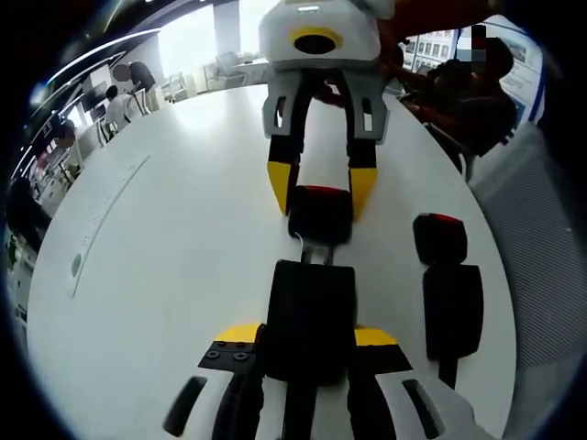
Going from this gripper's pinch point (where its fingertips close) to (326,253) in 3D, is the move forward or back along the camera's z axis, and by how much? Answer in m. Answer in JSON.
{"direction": "forward", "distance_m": 0.038}

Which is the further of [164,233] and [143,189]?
[143,189]

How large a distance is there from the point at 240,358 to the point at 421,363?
0.13 m

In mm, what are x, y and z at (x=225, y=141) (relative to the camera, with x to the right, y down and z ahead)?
(-120, -144, 260)

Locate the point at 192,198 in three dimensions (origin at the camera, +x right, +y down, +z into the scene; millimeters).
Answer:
(-124, -40, 191)

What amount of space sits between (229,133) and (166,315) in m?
0.28

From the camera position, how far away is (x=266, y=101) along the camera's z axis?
0.441 ft

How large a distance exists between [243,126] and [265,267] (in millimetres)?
268

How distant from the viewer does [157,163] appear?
9.49 inches

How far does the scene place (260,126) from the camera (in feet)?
0.95

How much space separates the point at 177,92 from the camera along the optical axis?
7.921 feet

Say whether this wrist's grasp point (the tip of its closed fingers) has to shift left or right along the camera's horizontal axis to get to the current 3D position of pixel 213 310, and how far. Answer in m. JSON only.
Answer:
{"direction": "left", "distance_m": 0.071}

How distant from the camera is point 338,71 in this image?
11.0 cm

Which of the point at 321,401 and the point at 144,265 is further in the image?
the point at 144,265

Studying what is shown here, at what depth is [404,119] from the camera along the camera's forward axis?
0.34 metres

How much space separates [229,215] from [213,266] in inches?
2.09

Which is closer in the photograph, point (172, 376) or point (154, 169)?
point (172, 376)

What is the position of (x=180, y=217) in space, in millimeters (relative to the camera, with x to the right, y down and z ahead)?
(-129, -17, 176)

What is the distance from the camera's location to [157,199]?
7.58 inches

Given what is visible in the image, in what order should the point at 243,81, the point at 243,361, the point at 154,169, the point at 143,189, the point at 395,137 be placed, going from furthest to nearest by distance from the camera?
the point at 243,81
the point at 395,137
the point at 154,169
the point at 143,189
the point at 243,361

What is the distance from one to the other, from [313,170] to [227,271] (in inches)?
5.69

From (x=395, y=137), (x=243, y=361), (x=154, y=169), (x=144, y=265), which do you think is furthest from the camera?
(x=395, y=137)

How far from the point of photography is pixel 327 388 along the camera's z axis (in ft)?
0.32

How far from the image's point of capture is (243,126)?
28.9cm

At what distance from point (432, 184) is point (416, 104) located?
0.80 metres

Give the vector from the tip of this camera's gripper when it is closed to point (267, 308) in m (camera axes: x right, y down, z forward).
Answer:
(-0.029, -0.006, 0.014)

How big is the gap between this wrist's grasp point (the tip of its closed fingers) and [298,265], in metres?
0.04
